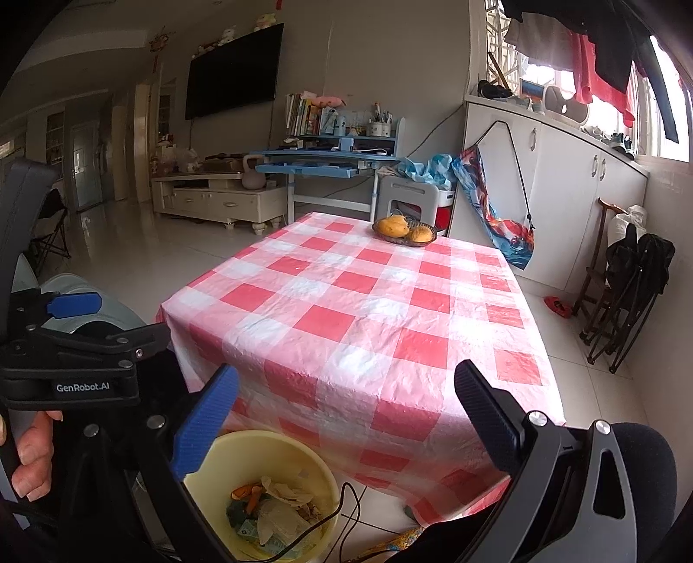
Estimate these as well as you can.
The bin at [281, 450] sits 34.3 cm from the camera.
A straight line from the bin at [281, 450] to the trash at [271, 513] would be 17.9 cm long.
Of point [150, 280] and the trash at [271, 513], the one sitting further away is point [150, 280].
